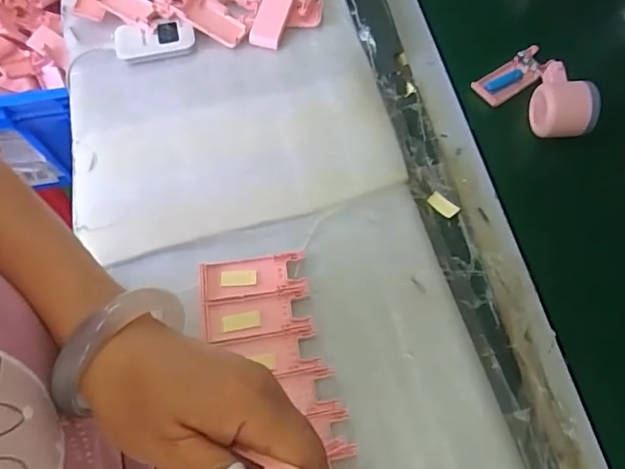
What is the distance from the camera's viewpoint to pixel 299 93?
605 mm

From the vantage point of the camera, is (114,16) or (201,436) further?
(114,16)

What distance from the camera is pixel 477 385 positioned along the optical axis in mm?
465

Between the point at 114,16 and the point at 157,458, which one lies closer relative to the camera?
the point at 157,458

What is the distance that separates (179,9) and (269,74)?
5.95 inches

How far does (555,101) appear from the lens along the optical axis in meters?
0.547

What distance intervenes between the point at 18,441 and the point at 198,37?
544mm

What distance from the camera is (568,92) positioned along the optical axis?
0.542 m

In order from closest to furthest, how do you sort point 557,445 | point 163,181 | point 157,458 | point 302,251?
1. point 157,458
2. point 557,445
3. point 302,251
4. point 163,181

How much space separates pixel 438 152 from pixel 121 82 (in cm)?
38.6

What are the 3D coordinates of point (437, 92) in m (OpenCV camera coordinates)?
(0.147, -0.168, 0.615)

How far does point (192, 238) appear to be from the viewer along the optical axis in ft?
1.761

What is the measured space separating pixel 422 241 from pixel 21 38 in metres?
0.667

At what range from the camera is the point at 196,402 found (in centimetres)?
21.3

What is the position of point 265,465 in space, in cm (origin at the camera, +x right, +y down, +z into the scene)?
(-2.0, 9.6, 21.6)

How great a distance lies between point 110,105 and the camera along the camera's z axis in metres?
0.612

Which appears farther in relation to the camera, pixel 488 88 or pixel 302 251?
pixel 488 88

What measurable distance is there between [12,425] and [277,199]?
37.2 cm

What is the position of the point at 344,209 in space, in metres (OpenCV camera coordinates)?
(0.033, -0.026, 0.541)

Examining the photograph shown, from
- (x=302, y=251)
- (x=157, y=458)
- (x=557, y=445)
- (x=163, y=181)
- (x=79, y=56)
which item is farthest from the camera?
(x=79, y=56)

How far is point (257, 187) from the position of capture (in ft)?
1.853

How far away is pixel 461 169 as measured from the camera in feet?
1.848

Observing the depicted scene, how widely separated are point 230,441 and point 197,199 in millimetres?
374
